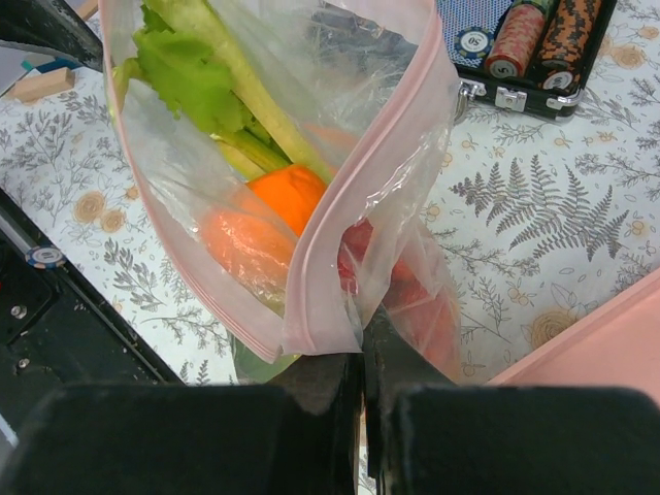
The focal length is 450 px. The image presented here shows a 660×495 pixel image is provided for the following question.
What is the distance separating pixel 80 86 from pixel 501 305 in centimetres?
58.9

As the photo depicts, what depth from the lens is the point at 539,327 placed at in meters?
0.36

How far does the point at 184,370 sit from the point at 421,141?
0.37 metres

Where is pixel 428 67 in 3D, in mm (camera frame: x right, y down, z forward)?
(24, -43, 105)

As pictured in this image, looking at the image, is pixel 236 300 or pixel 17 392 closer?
pixel 236 300

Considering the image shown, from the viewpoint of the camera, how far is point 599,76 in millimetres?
427

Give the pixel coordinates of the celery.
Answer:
(234, 98)

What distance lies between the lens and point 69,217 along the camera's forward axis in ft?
1.73

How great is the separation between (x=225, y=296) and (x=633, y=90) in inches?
17.97

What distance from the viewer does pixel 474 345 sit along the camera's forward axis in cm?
36.4

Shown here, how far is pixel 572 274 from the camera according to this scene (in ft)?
1.20

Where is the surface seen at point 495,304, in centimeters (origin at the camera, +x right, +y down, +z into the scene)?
(14.3, 4.9, 37.2)

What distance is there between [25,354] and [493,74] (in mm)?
546

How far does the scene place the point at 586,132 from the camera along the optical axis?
1.340 ft

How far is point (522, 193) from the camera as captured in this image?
40.3 cm

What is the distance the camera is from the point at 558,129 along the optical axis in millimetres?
417

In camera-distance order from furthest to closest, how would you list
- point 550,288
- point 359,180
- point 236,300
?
point 550,288, point 236,300, point 359,180

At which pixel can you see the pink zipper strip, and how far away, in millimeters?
(378, 175), 110 millimeters
